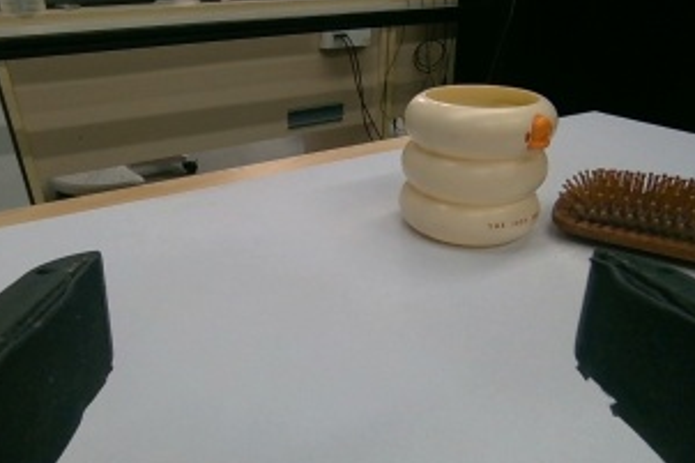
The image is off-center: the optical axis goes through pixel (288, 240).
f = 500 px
Tell me the x, y and z of the wooden hairbrush as seen from the camera, in cm, with x right, y down, z forward.
(26.2, -1.5, 33.6)
